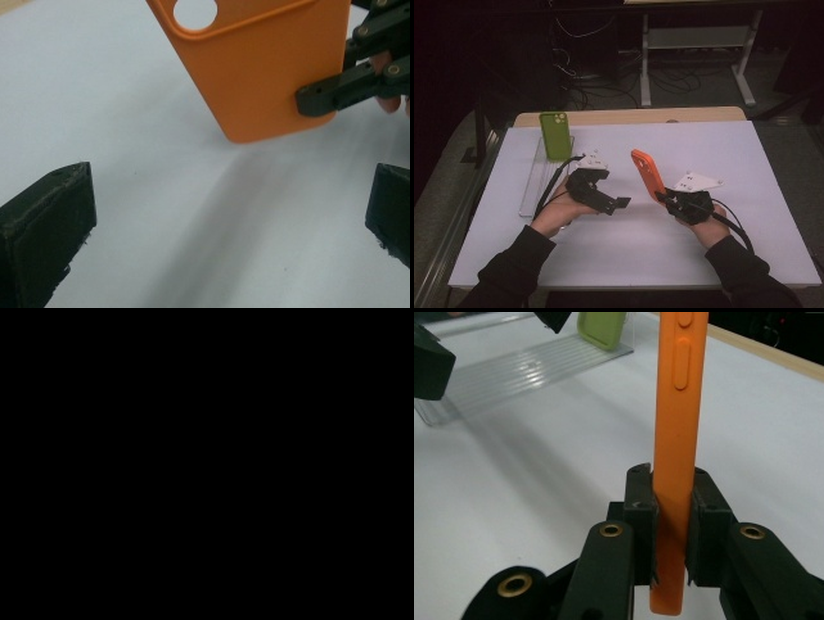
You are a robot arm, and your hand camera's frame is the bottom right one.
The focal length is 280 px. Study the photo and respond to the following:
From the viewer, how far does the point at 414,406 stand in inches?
11.27

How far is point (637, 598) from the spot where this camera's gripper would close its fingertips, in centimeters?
7.9

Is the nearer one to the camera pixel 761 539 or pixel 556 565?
pixel 761 539

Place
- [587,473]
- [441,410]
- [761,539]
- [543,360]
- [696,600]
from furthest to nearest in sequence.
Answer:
[543,360] > [441,410] > [587,473] > [696,600] > [761,539]

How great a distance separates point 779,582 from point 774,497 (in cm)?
17.4

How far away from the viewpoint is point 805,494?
0.200 m

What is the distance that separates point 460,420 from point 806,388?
14.41 inches

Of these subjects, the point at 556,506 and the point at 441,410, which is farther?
the point at 441,410

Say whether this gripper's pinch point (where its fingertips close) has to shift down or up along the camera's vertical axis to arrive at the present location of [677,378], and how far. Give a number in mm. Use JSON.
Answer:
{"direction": "up", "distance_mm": 29}

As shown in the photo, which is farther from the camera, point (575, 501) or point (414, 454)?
point (414, 454)

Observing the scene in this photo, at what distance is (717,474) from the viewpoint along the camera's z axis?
21.7 cm

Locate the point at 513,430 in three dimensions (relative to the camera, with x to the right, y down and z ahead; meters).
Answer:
(-0.095, -0.032, 0.259)

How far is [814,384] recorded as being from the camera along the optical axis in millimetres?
307

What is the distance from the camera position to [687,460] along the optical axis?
0.244 feet

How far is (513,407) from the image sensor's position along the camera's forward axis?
28.2cm

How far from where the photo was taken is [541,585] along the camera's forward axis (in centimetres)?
5.5

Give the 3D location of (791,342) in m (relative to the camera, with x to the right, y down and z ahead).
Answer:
(0.838, -0.603, 1.290)

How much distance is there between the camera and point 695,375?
0.069 m

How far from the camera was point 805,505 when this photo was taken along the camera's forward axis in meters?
0.194

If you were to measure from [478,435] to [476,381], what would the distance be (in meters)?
0.095

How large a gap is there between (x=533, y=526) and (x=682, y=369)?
0.155 metres

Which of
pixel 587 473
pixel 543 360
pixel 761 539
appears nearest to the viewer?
pixel 761 539

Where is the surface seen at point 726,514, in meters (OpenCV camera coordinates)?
(0.027, 0.012, 0.070)

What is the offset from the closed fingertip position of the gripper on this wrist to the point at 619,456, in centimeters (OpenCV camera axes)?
(-1.6, -1.5, 12.1)

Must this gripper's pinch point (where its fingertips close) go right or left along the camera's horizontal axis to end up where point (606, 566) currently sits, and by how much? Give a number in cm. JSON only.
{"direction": "left", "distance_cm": 1.9}

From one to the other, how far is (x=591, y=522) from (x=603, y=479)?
3.9 centimetres

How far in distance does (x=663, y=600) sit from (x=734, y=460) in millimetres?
166
